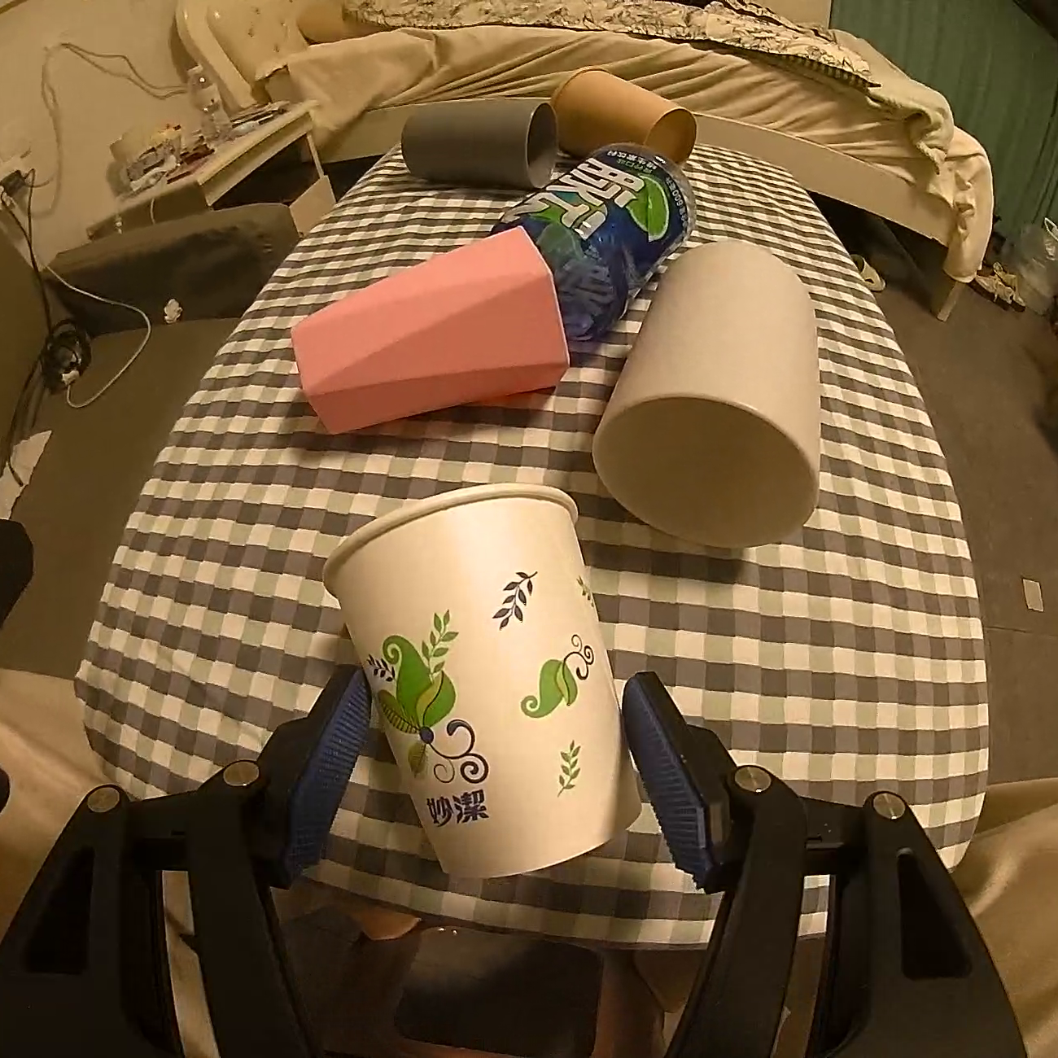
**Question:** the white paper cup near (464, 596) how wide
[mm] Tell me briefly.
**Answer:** The white paper cup near (464, 596) measures 52 mm across.

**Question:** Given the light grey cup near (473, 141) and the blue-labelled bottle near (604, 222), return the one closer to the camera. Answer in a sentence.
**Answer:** Between the light grey cup near (473, 141) and the blue-labelled bottle near (604, 222), the lens is nearest to the blue-labelled bottle.

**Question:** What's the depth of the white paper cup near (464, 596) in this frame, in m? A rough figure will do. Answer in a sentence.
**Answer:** The white paper cup near (464, 596) lies at roughly 0.10 m from the camera.

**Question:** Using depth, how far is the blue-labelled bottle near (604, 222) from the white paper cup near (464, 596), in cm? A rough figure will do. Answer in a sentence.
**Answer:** The estimated distance from the white paper cup near (464, 596) to the blue-labelled bottle near (604, 222) is 16 cm.

